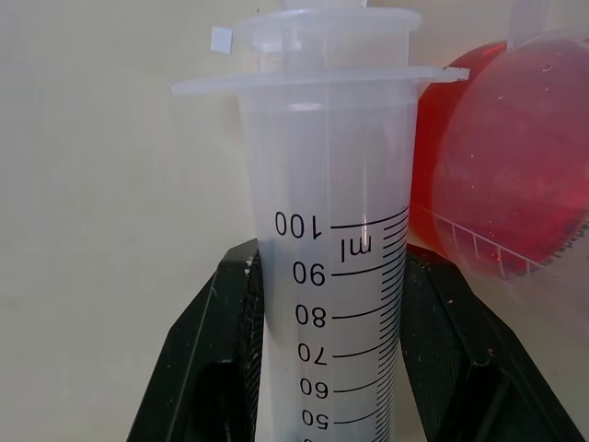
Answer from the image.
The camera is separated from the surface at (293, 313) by eight centimetres.
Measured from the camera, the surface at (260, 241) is eight centimetres away.
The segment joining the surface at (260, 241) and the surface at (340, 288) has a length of two centimetres.
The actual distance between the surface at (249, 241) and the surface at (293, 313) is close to two centimetres.
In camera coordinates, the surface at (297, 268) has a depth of eight centimetres.
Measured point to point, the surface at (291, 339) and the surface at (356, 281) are two centimetres apart.
